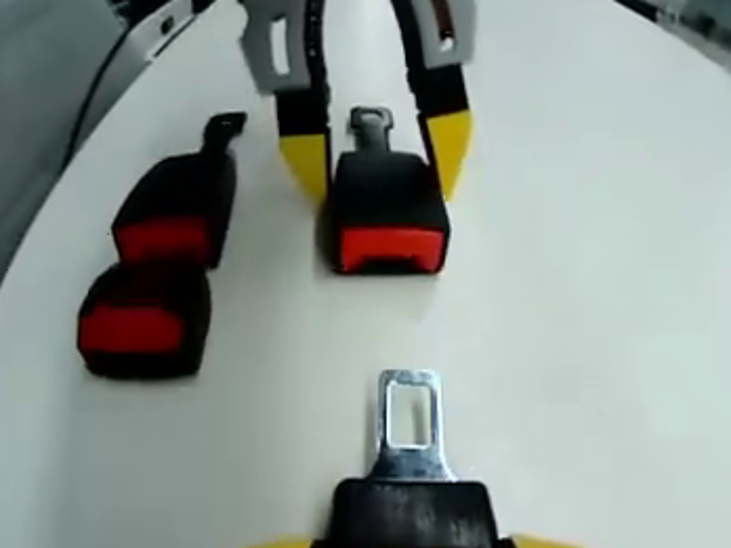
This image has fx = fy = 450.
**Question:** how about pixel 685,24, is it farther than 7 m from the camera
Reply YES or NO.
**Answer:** NO

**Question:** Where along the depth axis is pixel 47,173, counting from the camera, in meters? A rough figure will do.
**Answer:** Approx. 0.28 m

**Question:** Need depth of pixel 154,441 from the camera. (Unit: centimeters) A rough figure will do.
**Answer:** Approx. 14 cm

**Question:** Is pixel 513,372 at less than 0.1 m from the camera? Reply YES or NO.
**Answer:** NO

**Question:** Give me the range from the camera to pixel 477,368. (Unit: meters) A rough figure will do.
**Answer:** Approx. 0.17 m

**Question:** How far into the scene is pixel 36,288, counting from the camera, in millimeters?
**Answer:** Approx. 193 mm

